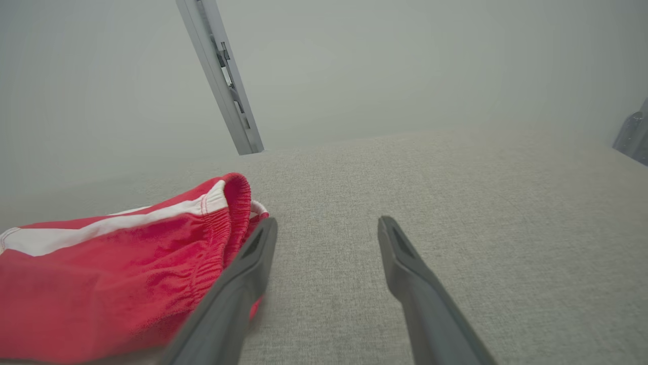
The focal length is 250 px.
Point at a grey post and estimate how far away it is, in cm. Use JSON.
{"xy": [223, 76], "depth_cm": 57.4}
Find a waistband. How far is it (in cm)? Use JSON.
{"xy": [233, 218], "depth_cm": 18.1}
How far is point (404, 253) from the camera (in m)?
0.08
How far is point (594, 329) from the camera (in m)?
0.12
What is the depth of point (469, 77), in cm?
54.5
